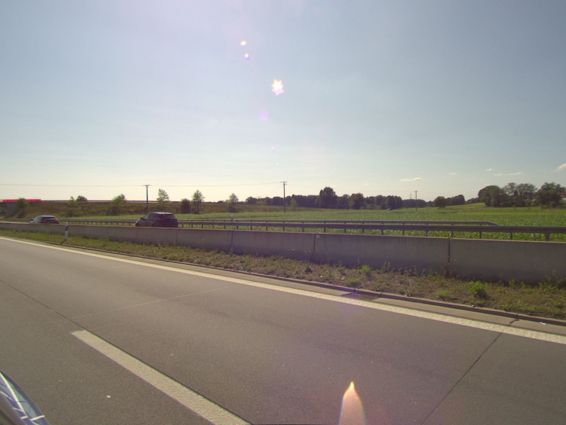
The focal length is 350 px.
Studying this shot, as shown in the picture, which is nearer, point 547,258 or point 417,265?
point 547,258

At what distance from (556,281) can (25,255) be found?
56.7 feet

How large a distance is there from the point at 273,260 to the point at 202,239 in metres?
4.21

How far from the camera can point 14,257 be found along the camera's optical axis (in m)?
13.7

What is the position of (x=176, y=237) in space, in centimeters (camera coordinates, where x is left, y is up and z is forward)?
(427, -99, 1429)

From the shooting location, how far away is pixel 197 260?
1134 cm

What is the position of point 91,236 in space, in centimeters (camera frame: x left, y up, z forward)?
(1102, -131, 2053)

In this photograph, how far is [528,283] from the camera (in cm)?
607

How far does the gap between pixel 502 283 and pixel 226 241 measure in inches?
325

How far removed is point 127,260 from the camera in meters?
12.2

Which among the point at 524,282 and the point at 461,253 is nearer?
the point at 524,282

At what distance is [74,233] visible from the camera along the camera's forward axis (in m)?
22.4

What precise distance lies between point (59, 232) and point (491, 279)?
86.7 ft

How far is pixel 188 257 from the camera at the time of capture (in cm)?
1160

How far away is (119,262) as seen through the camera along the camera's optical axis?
1175cm

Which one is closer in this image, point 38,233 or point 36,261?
point 36,261

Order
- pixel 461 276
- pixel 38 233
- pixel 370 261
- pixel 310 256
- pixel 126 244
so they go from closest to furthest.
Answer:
pixel 461 276, pixel 370 261, pixel 310 256, pixel 126 244, pixel 38 233

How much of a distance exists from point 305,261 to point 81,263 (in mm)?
7437

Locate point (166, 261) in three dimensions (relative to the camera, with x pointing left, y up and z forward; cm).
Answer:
(387, -159, 1184)

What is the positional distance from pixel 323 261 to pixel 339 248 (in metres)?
0.55

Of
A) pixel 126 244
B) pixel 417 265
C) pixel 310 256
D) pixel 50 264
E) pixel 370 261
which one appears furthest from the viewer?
pixel 126 244

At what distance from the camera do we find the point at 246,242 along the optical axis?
11.4 meters

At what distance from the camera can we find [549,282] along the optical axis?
5.91 meters
